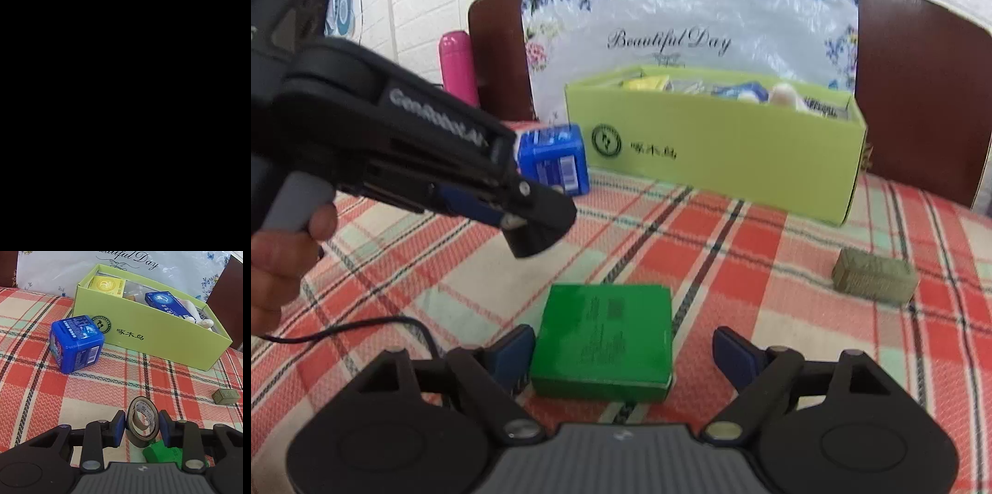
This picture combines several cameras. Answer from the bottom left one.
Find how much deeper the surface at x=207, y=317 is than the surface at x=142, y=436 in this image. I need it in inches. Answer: 9
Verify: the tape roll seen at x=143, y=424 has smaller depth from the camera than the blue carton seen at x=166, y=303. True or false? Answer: True
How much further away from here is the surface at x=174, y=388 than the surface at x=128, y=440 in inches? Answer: 3
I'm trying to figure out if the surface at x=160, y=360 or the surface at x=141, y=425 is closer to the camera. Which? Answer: surface at x=141, y=425
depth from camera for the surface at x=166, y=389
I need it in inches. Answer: 10
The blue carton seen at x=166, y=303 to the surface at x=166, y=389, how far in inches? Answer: 7
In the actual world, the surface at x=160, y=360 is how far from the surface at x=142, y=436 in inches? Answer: 8
